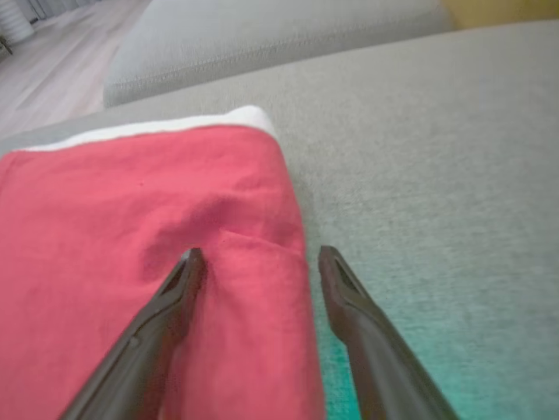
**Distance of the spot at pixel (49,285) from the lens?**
9.4 cm.

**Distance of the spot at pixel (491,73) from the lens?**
20.9 cm.

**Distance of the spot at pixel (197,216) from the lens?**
10.4 cm.

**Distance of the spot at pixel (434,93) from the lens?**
19.8 cm.

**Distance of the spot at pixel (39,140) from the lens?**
25.1 cm.

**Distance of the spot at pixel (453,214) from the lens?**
13.0 cm.

